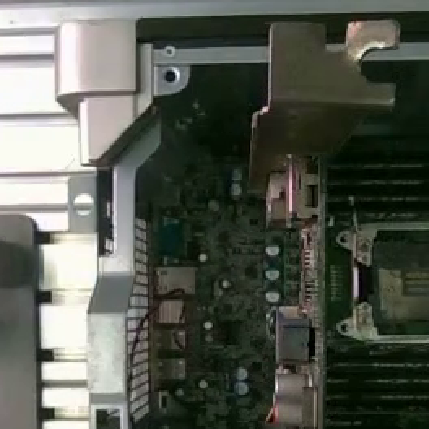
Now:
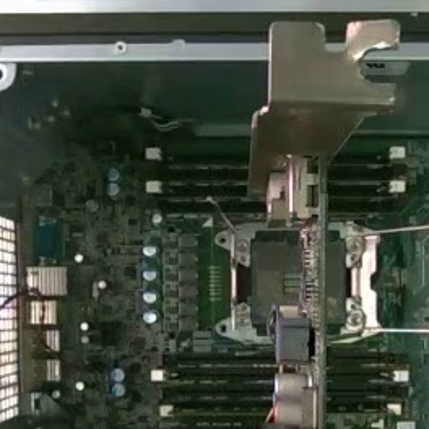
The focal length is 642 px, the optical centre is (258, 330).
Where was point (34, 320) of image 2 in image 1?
[161, 320]
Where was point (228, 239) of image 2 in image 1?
[349, 239]
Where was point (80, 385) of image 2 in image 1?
[203, 384]
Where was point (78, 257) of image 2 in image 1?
[203, 257]
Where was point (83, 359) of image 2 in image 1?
[206, 358]
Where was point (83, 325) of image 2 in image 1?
[207, 324]
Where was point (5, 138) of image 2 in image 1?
[163, 140]
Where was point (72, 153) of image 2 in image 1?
[202, 154]
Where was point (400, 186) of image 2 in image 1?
out of view
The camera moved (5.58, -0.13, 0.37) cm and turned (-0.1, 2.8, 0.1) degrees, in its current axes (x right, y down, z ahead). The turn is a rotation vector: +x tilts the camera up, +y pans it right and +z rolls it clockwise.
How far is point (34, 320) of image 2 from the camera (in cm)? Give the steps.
In image 1: (161, 320)
Lens distortion: small
Corrected for the turn = (161, 320) rotated by (0.1, -2.8, -0.1) degrees = (129, 319)
Parallax in x = 129 - 34 = 95 px
Pixels from centre = 129 - 258 = -129 px
Depth = (focal length × move right - pixels from centre × move ahead) / parallax = (642 × 5.58 - (-129) × 0.37) / 95 = (3582.36 - (-47.73)) / 95 = 3630.09 / 95 = 38.2 cm
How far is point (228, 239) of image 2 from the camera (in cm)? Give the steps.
In image 1: (349, 239)
Lens distortion: small
Corrected for the turn = (349, 239) rotated by (0.1, -2.8, -0.1) degrees = (317, 238)
Parallax in x = 317 - 228 = 89 px
Pixels from centre = 317 - 258 = 59 px
Depth = (focal length × move right - pixels from centre × move ahead) / parallax = (642 × 5.58 - 59 × 0.37) / 89 = (3582.36 - 21.83) / 89 = 3560.53 / 89 = 40.0 cm
